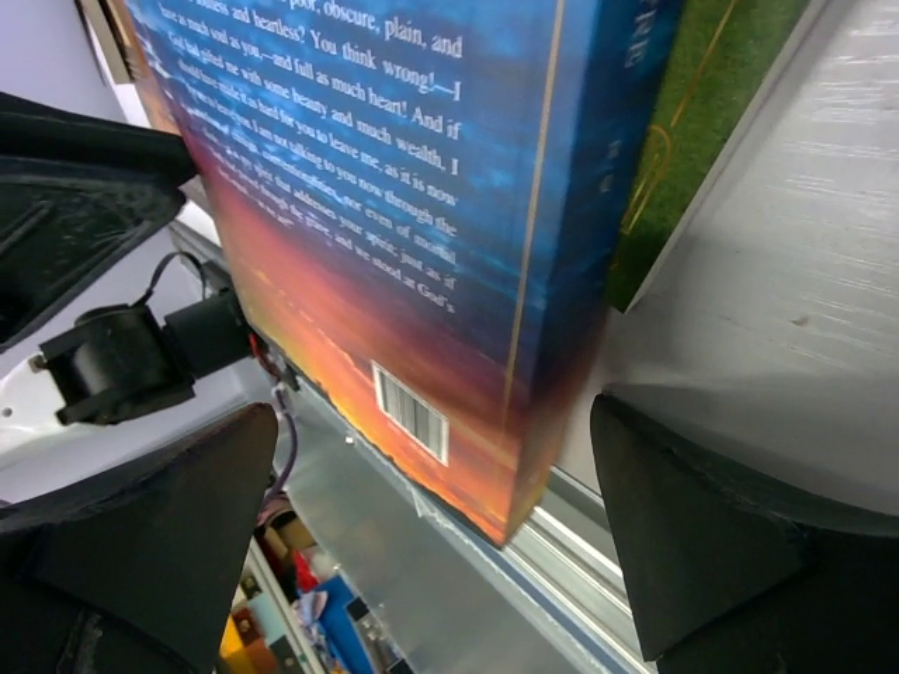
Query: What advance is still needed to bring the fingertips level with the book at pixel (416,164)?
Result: about 1.0 cm
